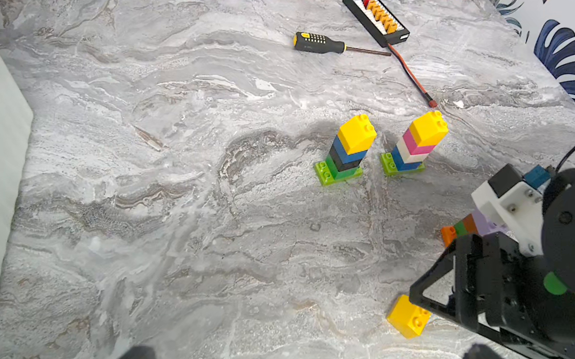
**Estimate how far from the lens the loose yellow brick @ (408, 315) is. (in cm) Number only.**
35.0

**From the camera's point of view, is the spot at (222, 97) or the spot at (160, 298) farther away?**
spot at (222, 97)

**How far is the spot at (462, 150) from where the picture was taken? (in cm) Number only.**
52.3

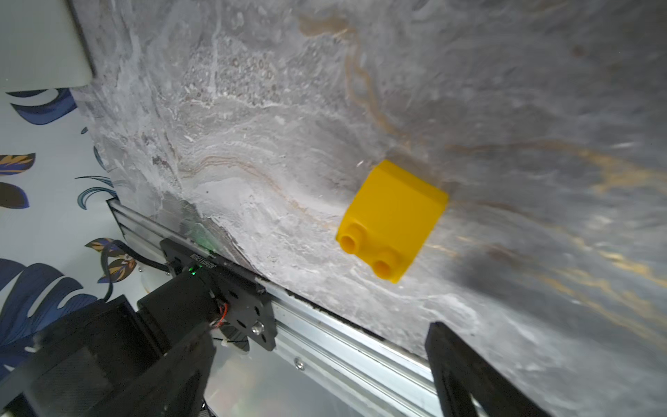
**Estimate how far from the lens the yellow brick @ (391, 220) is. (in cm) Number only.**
9.2

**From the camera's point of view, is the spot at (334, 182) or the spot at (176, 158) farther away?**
spot at (176, 158)

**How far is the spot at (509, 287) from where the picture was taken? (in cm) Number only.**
9.8

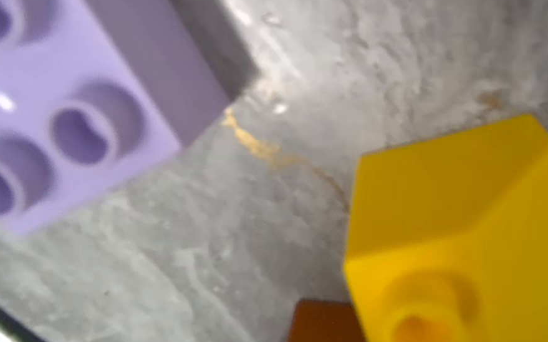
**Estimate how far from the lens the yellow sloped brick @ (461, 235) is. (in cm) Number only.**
4.6

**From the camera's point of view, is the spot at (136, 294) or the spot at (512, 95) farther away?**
spot at (136, 294)

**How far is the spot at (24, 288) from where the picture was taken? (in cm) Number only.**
10.5

